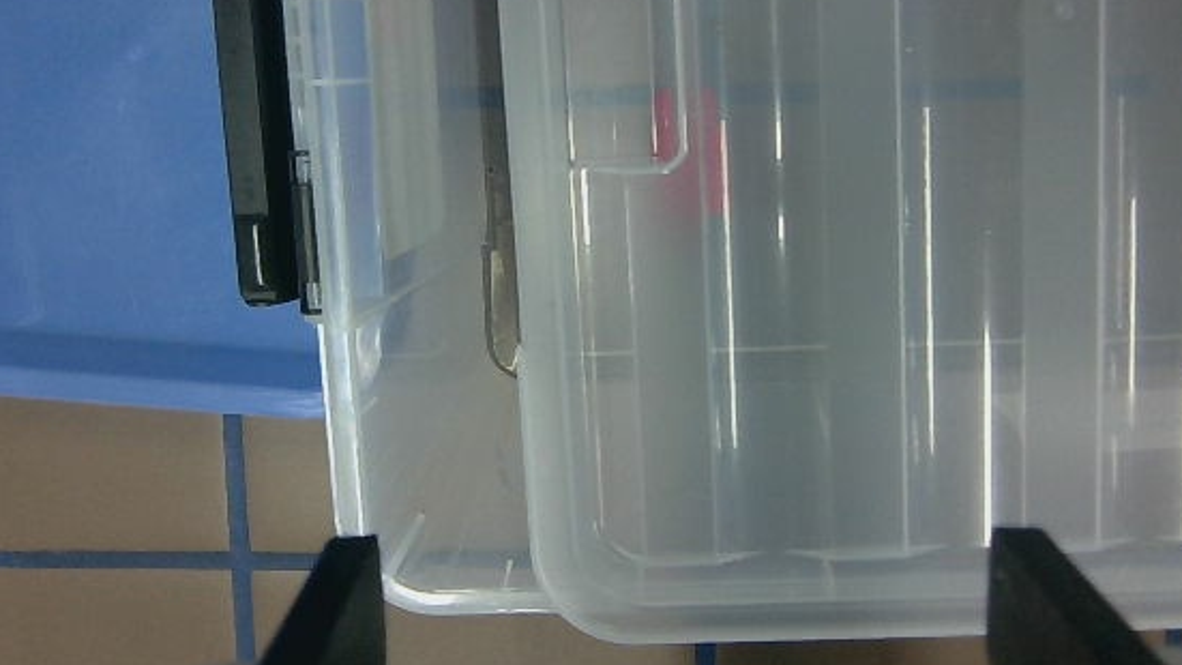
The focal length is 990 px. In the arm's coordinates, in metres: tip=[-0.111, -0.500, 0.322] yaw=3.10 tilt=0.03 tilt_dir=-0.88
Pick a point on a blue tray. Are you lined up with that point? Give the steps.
Blue tray: at (69, 213)
Where the gripper would land: (647, 254)
Offset right in the picture ≈ -0.284 m
Offset up in the picture ≈ 0.025 m
Picture right, in the arm's axes = (cos(yaw), sin(yaw)) = (cos(3.10), sin(3.10)) = (-0.999, 0.042)
Picture up, in the arm's axes = (-sin(yaw), cos(yaw)) = (-0.042, -0.999)
Move = offset right * picture right + offset up * picture up = -0.284 * (-0.999, 0.042) + 0.025 * (-0.042, -0.999) = (0.283, -0.037) m
Target = tip + move = (-0.111, -0.500) + (0.283, -0.037) = (0.172, -0.537) m
Length of the move = sqrt(0.283^2 + (-0.037)^2) = 0.285 m
Lined up (within 0.02 m)? 0.285 >= 0.02, so no
